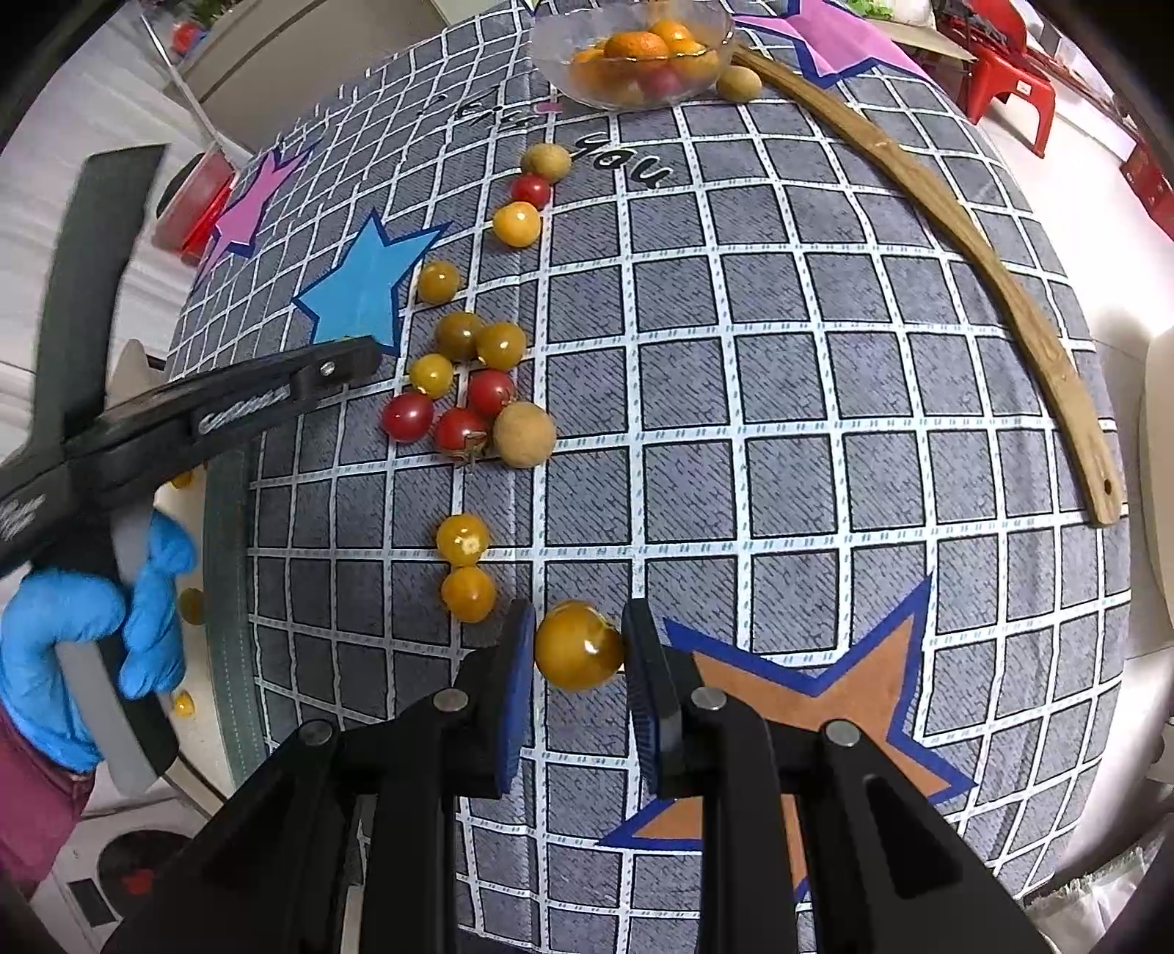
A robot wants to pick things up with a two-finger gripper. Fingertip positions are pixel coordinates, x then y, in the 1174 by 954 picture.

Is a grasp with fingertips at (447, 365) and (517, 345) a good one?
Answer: No

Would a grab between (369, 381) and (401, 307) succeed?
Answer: No

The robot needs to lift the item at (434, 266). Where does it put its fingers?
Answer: [[413, 318], [473, 258]]

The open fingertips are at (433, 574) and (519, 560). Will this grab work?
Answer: Yes

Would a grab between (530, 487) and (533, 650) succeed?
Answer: No

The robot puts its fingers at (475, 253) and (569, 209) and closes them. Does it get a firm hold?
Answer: Yes

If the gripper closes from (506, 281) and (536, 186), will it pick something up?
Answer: No

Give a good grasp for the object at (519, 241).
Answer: [[484, 241], [561, 224]]

